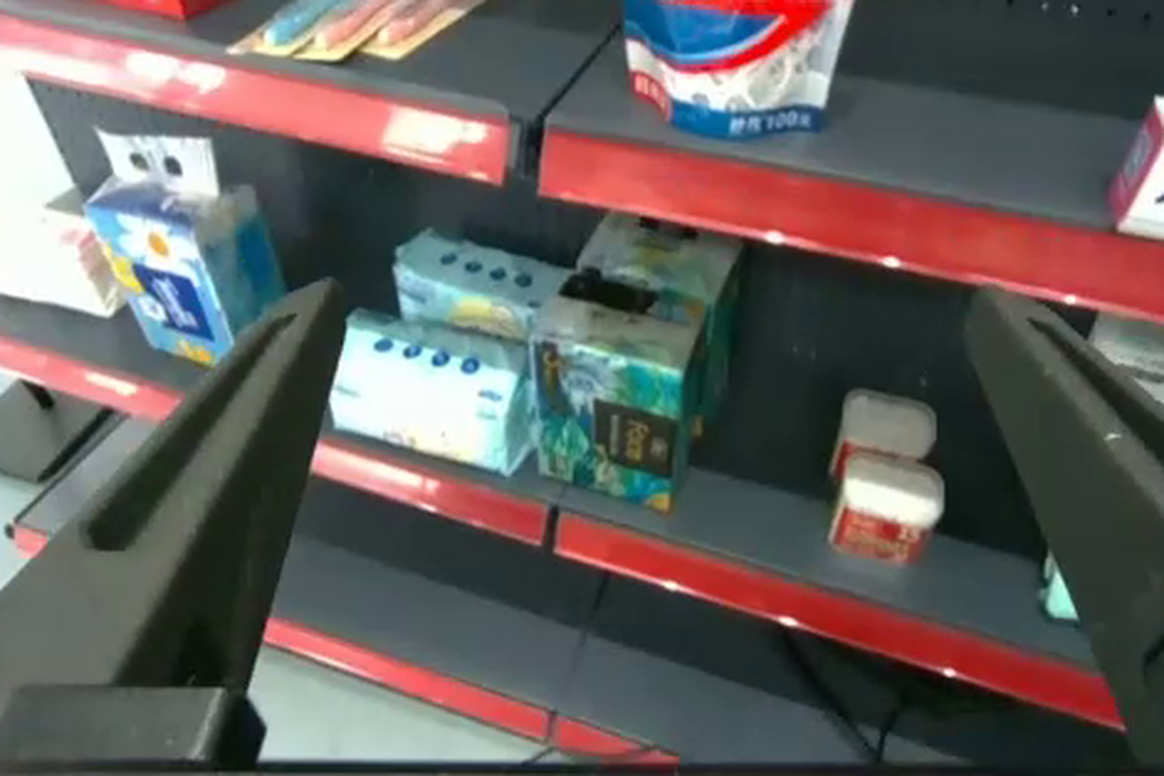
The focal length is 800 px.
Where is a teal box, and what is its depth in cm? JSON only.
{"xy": [186, 240], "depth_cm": 80.7}
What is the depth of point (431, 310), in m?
0.84
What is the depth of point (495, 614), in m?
1.12
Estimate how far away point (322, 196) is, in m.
0.97
